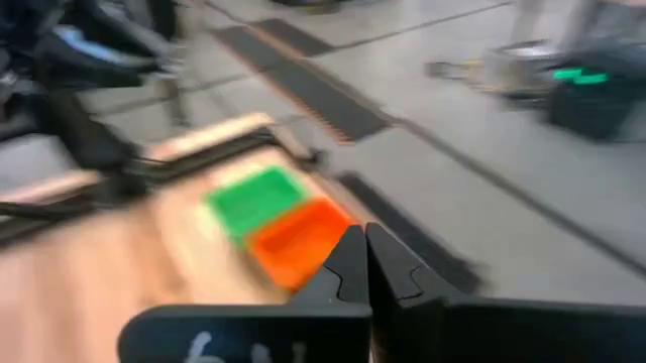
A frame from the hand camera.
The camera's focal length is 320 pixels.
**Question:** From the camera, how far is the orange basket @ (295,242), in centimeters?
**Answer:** Roughly 58.0 centimeters.

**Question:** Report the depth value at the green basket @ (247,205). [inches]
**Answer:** Roughly 24.5 inches.

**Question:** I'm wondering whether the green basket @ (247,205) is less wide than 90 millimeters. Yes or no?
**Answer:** No.

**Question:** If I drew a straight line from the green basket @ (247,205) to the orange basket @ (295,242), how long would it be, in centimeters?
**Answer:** Roughly 12.3 centimeters.

